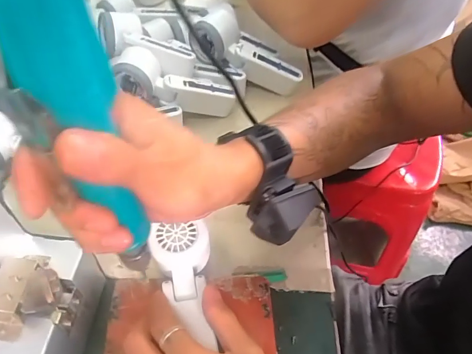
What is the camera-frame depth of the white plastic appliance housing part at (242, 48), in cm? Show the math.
Opposite edges: (204, 4), (296, 90)
Real span parallel to the image plane ≈ 18.3 cm
Apparent span = √((296 - 204)² + (90 - 4)²) = 126 px
Focal length ≈ 370 px
Distance from the camera = focal length · real span / apparent span = 370 · 18.3 / 126 = 53.7 cm
